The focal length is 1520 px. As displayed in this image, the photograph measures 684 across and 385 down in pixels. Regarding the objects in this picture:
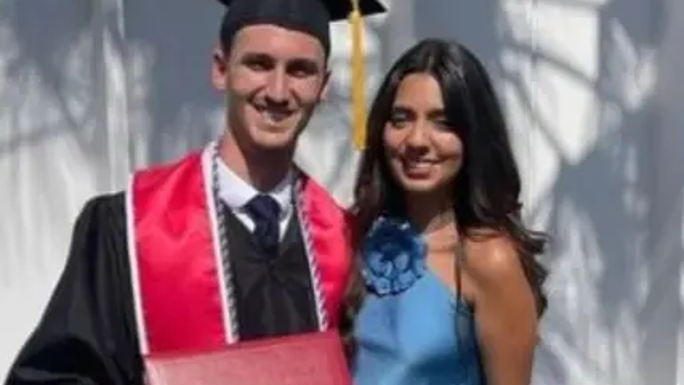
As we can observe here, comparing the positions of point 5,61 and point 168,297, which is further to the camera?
point 5,61

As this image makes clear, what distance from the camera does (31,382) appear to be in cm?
258

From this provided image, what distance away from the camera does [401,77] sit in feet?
8.97

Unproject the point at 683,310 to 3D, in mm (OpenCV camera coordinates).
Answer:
(1329, 459, 5929)

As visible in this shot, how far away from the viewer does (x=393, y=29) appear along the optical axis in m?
5.38

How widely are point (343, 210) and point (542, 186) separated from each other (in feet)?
10.2

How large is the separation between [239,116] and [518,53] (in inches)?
131

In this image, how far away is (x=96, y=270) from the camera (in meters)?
2.62

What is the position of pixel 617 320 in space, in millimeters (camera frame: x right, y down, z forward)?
(1083, 501, 5975)

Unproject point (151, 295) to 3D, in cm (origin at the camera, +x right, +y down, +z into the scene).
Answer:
(-33, 18, 259)

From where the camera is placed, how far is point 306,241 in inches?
106

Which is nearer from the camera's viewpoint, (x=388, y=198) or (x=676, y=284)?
(x=388, y=198)

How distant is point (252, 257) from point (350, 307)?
0.21 meters

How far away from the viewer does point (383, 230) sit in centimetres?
277

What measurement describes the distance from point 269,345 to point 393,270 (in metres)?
0.37

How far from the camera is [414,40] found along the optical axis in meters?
5.42

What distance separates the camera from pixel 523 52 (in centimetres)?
572

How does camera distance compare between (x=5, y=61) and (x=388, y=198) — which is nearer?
(x=388, y=198)

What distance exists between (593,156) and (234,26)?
11.4ft

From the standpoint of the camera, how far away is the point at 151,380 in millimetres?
2335

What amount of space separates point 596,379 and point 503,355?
3447mm
